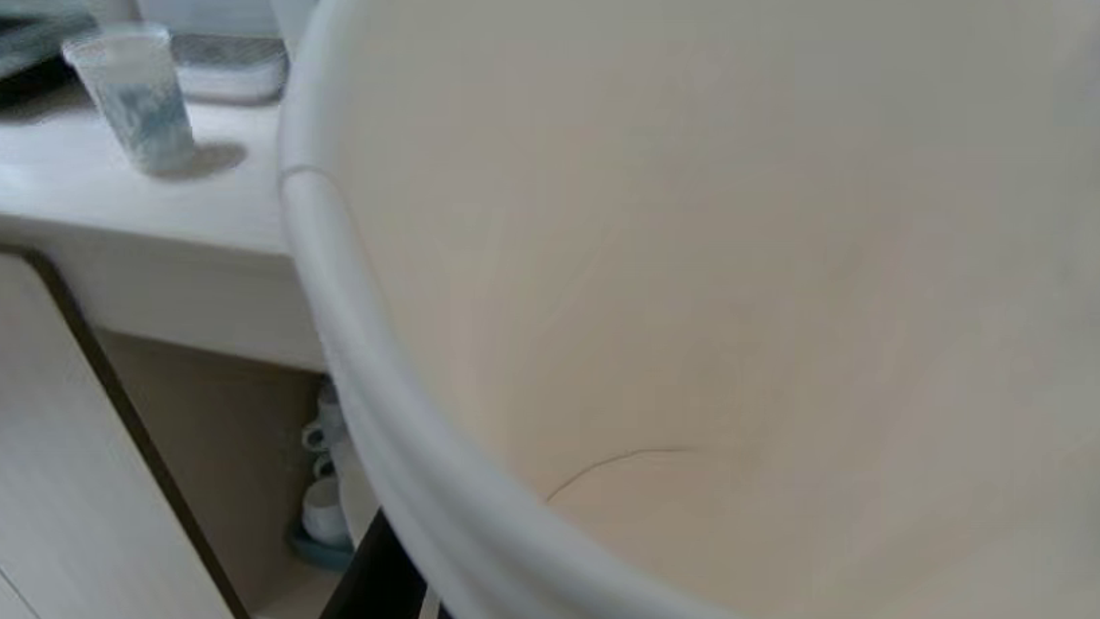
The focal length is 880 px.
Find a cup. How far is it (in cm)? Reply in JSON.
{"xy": [117, 57], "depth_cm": 64.3}
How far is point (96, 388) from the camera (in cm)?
75.6
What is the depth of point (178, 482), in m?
0.85
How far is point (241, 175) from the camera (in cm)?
68.2
